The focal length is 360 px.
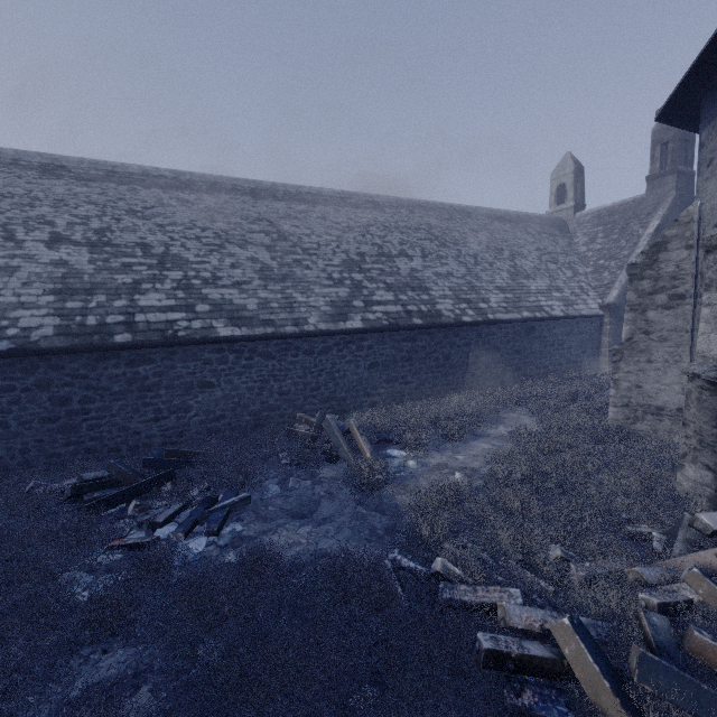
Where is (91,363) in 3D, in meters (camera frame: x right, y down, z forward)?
(-5.80, 0.11, 7.78)

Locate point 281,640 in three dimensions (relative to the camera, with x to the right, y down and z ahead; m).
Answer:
(-0.71, 2.60, 3.31)

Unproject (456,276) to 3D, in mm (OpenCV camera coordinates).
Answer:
(3864, -3246, 14133)

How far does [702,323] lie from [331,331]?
7.49 meters

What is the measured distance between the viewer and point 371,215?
1620 cm

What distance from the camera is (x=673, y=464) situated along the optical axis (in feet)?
21.0

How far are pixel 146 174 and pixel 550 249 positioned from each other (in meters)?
18.9

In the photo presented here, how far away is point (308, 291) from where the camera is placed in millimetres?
10930

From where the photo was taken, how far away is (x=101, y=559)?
16.0 ft

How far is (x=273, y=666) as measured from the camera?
303cm

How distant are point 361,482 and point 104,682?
171 inches

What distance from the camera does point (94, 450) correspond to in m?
7.94

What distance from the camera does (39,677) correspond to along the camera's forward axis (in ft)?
10.4

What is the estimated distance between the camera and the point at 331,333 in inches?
394

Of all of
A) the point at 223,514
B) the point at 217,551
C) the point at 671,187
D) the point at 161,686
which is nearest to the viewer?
the point at 161,686

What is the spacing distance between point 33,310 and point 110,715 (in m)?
8.02

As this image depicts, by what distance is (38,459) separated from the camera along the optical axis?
751 cm

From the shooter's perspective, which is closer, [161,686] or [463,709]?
[463,709]

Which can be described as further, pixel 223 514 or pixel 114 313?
pixel 114 313

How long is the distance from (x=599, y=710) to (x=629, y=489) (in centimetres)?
401

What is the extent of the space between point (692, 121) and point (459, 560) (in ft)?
35.2

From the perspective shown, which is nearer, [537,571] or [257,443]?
[537,571]

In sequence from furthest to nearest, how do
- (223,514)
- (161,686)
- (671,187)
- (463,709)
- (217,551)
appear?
(671,187), (223,514), (217,551), (161,686), (463,709)
